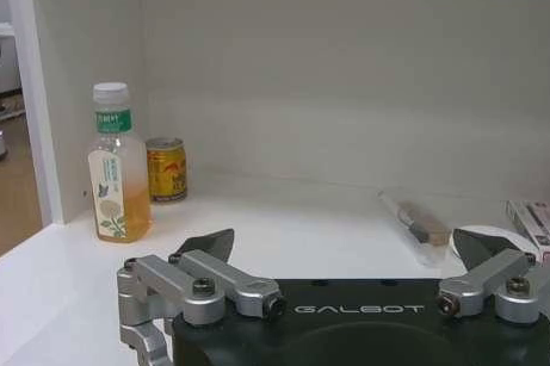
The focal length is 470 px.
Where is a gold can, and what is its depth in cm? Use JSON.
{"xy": [166, 154], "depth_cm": 70.0}
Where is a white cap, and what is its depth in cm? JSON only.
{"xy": [107, 93], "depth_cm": 56.6}
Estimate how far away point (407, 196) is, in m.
0.77
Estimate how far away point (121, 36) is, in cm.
74.3
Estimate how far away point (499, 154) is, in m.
0.76
